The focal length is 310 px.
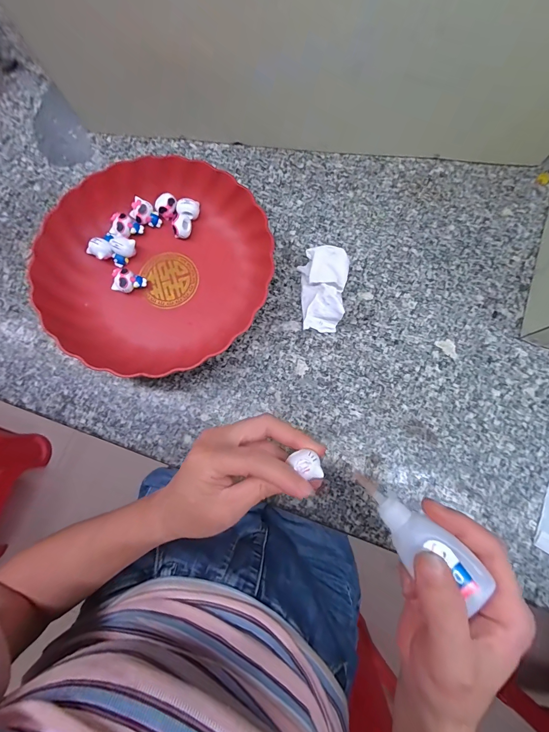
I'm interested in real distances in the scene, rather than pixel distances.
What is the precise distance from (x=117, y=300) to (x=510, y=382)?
446 mm

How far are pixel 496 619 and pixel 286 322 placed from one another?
0.28 m

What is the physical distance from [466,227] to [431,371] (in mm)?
188

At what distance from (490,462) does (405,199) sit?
31.8cm

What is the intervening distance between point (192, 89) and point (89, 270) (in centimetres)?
26.8

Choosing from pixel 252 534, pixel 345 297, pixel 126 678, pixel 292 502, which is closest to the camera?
pixel 126 678

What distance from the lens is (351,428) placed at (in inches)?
12.79

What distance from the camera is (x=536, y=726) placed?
2.582 ft

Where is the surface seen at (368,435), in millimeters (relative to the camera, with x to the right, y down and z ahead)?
(99, 73, 323)

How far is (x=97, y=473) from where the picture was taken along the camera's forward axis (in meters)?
1.10

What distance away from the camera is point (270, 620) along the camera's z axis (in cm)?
29.5

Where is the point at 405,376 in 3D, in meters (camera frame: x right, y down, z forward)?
(0.143, 0.012, 0.336)

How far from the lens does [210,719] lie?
180 millimetres

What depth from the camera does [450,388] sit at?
1.090 ft

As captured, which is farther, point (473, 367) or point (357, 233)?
point (357, 233)

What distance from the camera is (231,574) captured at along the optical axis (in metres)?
0.32

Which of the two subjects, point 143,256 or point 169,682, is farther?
point 143,256

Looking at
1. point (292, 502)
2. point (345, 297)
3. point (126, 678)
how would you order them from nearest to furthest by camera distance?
point (126, 678)
point (292, 502)
point (345, 297)

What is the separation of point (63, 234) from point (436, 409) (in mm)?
445

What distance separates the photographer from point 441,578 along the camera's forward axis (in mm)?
160

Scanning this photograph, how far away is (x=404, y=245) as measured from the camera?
1.213ft

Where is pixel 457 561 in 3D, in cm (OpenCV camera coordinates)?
(10.1, 10.8, 17.1)

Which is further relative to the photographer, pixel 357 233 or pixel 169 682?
pixel 357 233
